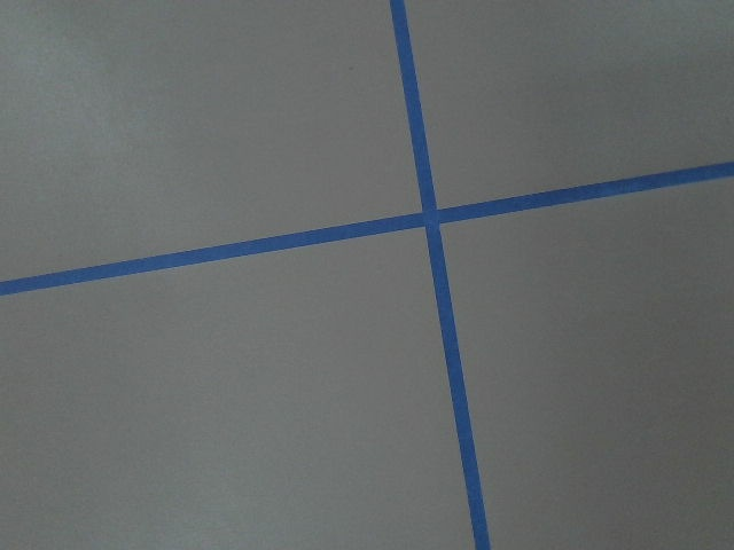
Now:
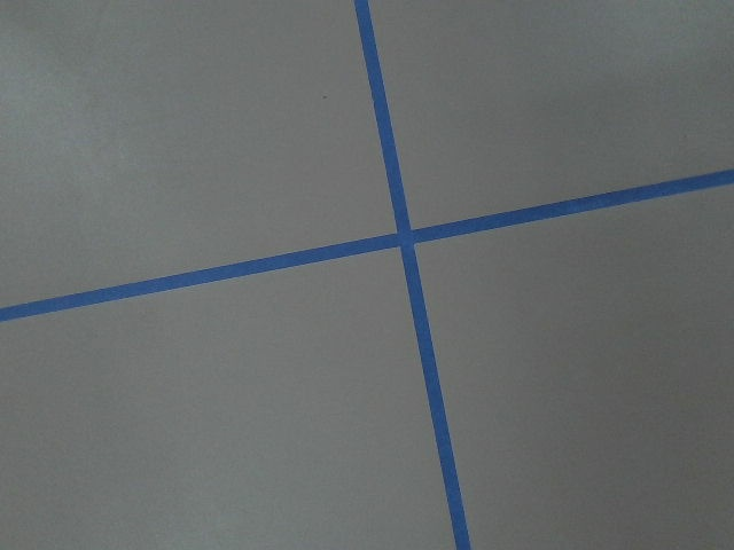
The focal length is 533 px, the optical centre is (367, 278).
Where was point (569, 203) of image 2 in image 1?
[602, 185]
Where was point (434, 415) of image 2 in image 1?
[455, 401]
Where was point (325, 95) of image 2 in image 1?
[350, 67]
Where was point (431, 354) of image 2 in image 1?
[454, 338]
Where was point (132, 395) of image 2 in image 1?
[145, 372]
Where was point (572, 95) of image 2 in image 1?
[610, 73]
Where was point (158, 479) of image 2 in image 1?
[171, 458]
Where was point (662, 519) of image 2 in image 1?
[686, 514]
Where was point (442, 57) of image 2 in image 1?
[474, 29]
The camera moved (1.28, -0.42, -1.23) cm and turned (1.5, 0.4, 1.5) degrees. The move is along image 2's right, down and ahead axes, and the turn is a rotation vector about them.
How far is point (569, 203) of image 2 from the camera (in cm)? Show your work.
Match in image 1: (602, 185)
Lens distortion: small
Corrected for the turn = (602, 185) rotated by (-1.5, -0.4, -1.5) degrees = (594, 194)
Parallax in x = 594 - 569 = 25 px
Pixels from centre = 594 - 367 = 227 px
Depth = (focal length * move right - pixels from centre * move ahead) / parallax = (533 * 1.28 - 227 * (-1.23)) / 25 = (682.24 - (-279.21)) / 25 = 961.45 / 25 = 38.5 cm
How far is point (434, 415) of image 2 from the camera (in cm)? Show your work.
Match in image 1: (455, 401)
Lens distortion: small
Corrected for the turn = (455, 401) rotated by (-1.5, -0.4, -1.5) degrees = (455, 413)
Parallax in x = 455 - 434 = 21 px
Pixels from centre = 455 - 367 = 88 px
Depth = (focal length * move right - pixels from centre * move ahead) / parallax = (533 * 1.28 - 88 * (-1.23)) / 21 = (682.24 - (-108.24)) / 21 = 790.48 / 21 = 37.6 cm
